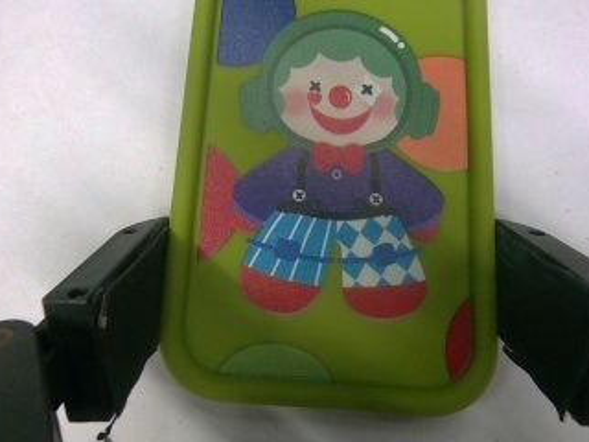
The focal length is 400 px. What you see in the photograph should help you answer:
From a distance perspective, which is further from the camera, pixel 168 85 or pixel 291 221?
pixel 168 85

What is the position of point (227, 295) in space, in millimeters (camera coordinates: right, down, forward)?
(-14, 16, 84)

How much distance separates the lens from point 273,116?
90mm

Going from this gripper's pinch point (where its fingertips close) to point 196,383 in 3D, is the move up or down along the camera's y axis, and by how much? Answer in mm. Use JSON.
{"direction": "down", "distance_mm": 25}

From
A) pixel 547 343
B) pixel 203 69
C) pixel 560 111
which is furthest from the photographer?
pixel 560 111

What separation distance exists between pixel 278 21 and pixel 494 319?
8.2 cm

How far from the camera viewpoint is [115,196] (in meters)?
0.106

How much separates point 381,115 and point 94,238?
0.259ft

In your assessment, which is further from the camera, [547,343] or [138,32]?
[138,32]

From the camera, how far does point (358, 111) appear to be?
0.091 m

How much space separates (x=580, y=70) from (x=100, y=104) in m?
0.136

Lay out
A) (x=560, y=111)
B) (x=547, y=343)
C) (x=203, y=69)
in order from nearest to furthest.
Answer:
(x=547, y=343) → (x=203, y=69) → (x=560, y=111)

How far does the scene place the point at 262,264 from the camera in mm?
85

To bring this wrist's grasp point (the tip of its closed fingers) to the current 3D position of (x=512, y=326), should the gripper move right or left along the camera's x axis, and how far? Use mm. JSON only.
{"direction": "right", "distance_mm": 37}

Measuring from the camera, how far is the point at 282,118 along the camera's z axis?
0.296ft

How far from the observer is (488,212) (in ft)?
0.279

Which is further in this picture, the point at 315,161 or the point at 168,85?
the point at 168,85

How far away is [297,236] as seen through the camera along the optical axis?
0.280 feet

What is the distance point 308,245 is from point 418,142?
1.33 inches

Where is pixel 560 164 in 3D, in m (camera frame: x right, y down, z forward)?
(0.072, -0.015, 0.110)

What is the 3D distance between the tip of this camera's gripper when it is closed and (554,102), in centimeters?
7.8

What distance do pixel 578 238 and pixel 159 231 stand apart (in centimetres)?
10.6

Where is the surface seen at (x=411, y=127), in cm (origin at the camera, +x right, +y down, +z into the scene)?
(2.6, -2.1, 9.0)

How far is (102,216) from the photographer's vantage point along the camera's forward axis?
0.105 metres

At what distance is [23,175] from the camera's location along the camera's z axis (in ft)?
0.348

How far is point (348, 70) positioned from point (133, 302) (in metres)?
0.068

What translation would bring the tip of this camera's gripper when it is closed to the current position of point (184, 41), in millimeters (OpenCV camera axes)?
(-37, -60, 1)
